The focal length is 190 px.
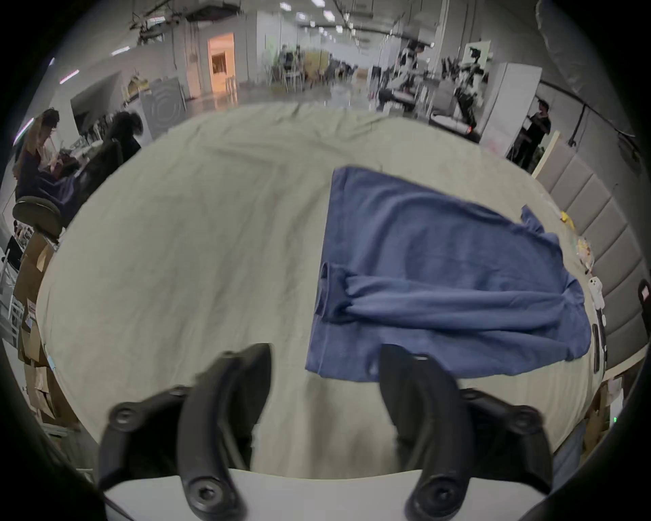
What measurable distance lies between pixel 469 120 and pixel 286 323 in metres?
3.02

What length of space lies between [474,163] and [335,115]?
0.50m

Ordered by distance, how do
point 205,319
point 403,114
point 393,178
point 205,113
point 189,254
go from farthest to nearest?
1. point 403,114
2. point 205,113
3. point 393,178
4. point 189,254
5. point 205,319

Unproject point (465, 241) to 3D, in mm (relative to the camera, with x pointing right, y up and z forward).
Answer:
(210, 30, 242)

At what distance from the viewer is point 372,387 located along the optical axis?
0.456 feet

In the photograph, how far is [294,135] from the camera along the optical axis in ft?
1.32

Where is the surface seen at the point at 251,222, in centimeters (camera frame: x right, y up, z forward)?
(-9.4, 5.0, 23.2)

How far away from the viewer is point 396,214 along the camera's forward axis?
252 mm

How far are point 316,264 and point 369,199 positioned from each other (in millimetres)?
135

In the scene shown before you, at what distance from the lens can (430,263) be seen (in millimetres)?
213

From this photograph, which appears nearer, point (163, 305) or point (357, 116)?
point (163, 305)

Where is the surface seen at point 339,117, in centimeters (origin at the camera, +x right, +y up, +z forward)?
(4.8, 48.2, 52.8)

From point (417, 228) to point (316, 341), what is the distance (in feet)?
0.64

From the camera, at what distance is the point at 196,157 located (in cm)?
34.5

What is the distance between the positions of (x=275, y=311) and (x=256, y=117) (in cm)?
65.7

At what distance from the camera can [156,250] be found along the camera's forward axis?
199mm

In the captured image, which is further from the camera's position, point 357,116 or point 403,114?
point 403,114

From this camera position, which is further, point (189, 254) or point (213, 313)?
point (189, 254)

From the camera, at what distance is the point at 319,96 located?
119.73 inches

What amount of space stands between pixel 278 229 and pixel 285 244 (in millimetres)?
25

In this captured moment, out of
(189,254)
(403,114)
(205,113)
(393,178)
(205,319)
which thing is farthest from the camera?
(403,114)

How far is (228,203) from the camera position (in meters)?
0.25

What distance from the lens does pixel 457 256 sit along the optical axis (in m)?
0.22
